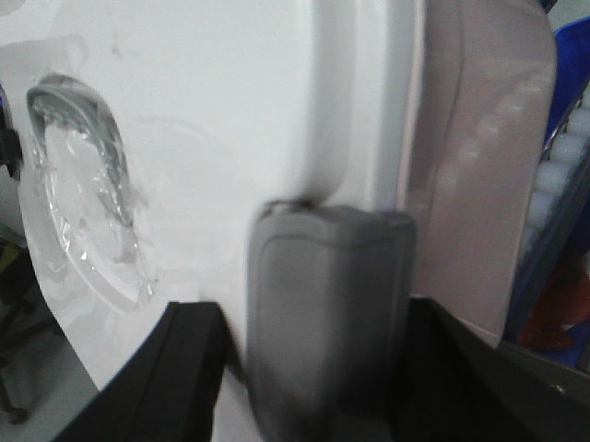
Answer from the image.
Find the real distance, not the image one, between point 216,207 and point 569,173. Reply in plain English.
roughly 14.4 inches
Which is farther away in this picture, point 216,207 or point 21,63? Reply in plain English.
Point 21,63 lies farther out.
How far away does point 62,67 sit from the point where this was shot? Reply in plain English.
It's 6.9 inches away.
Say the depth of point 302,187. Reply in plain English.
Around 3.4 inches.
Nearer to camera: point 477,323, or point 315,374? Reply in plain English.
Pretty sure it's point 315,374.
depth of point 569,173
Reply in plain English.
The camera is 15.1 inches from point 569,173.
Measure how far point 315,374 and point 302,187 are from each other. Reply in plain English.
1.4 inches
